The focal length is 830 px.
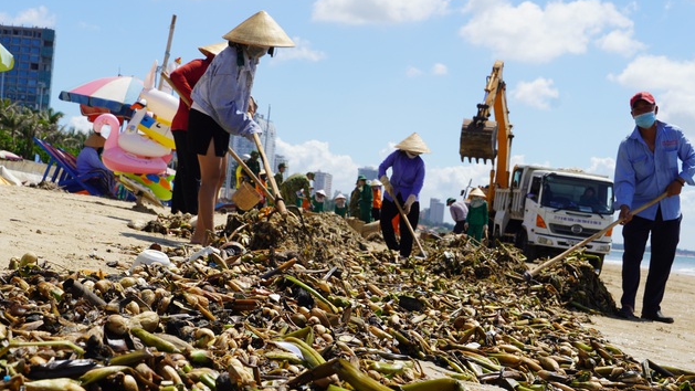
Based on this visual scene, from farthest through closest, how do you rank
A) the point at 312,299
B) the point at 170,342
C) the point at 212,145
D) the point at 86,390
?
the point at 212,145
the point at 312,299
the point at 170,342
the point at 86,390

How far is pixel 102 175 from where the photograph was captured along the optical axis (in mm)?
19407

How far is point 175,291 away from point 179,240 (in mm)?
4305

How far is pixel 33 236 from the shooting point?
5.89m

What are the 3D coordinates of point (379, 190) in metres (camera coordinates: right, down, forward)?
(0.76, -0.12, 19.58)

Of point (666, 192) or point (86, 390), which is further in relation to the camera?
point (666, 192)

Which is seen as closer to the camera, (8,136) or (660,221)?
(660,221)

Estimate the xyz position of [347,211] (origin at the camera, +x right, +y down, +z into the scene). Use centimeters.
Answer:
(0, 40, 2082)

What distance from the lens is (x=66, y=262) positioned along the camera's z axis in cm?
496

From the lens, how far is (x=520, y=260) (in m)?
8.25

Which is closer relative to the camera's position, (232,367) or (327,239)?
(232,367)

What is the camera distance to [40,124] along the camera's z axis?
77.2 metres

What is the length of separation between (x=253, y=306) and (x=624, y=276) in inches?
211

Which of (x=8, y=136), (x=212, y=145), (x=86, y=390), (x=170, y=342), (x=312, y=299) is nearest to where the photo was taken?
(x=86, y=390)

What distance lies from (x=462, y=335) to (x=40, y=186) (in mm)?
14700

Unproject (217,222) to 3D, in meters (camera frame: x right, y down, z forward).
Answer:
(-1.84, 0.38, 11.71)

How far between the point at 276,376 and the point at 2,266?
2.20 metres

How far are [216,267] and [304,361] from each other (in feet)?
5.57

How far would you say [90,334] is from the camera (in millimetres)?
2704

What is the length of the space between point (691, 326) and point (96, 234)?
5.59m

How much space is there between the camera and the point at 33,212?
25.6 feet

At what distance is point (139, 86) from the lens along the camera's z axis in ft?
73.7

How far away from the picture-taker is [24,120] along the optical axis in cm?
7578
